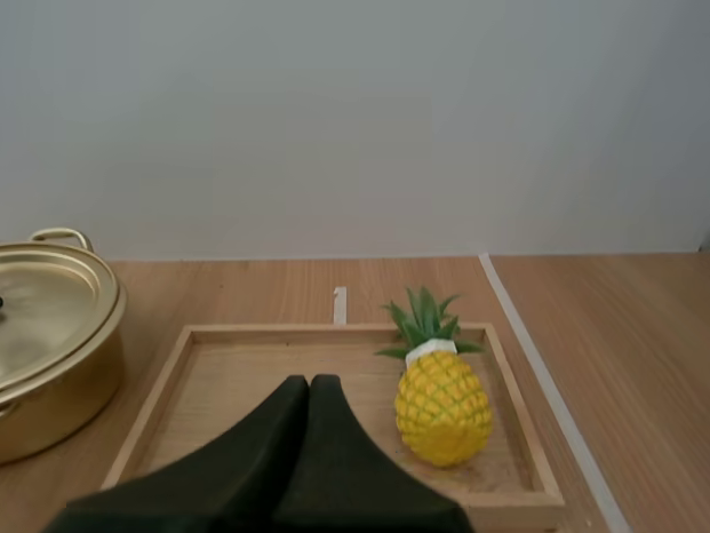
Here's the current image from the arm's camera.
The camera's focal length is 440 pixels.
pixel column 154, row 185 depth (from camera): 47 cm
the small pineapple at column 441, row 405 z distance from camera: 25 cm
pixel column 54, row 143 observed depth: 44 cm
